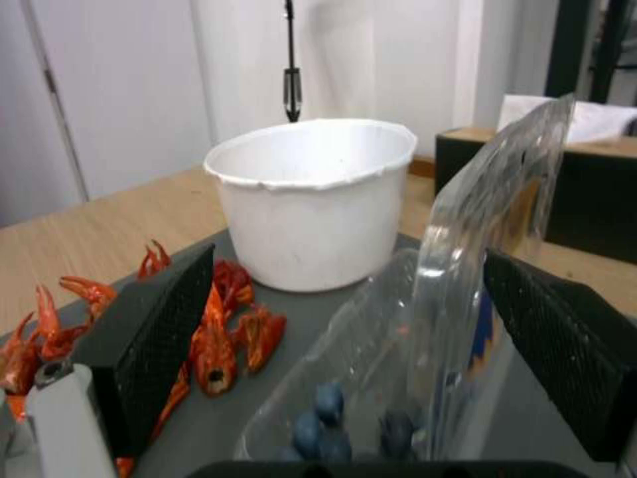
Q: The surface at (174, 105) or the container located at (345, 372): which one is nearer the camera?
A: the container located at (345, 372)
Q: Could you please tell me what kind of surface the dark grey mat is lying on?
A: It is lying on a light wooden surface.
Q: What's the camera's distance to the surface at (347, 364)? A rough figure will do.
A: 24 centimeters
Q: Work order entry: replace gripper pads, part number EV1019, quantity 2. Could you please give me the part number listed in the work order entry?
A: The part number listed is EV1019.
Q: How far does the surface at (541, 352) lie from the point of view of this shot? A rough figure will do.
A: 9 centimeters
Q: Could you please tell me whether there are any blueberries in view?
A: Yes, there are a few blueberries in view.
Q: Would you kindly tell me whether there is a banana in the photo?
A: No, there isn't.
